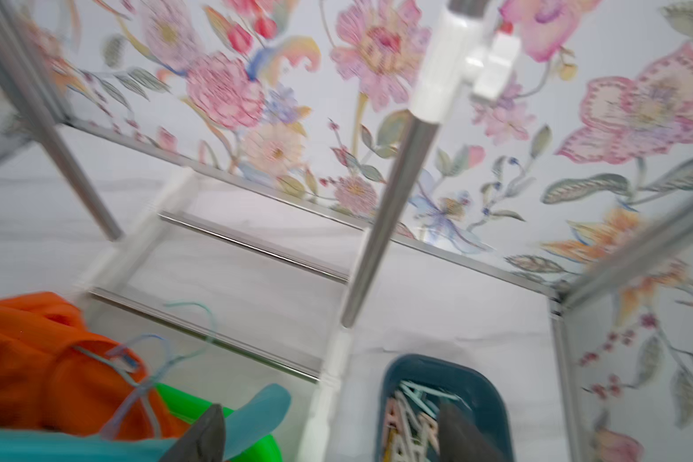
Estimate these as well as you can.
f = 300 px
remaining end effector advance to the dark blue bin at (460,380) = 239 mm
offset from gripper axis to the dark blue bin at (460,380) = right by 180 mm and down by 247 mm
